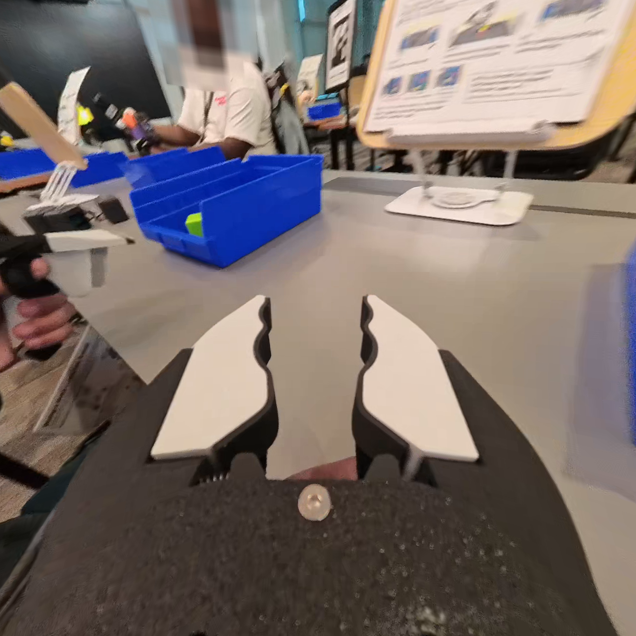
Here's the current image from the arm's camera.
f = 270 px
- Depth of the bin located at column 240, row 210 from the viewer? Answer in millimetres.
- Depth: 401 mm.
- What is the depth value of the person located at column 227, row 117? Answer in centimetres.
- 117.0 cm.
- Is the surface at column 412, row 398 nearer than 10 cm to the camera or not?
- yes
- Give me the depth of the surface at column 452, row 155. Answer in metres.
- Depth: 2.116 m.
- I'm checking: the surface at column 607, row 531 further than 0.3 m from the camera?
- no
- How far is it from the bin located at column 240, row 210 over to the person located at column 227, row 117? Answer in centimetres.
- It's about 109.0 cm.
